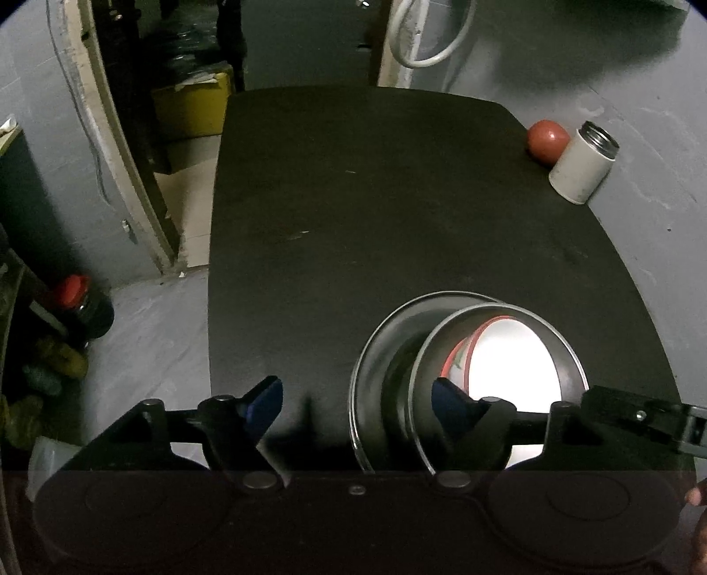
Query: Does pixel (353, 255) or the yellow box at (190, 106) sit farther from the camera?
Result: yellow box at (190, 106)
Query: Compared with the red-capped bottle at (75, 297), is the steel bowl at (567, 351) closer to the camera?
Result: yes
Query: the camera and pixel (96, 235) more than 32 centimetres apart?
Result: yes
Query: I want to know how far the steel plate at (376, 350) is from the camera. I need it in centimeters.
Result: 19.8
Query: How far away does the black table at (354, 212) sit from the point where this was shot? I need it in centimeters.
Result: 29.7
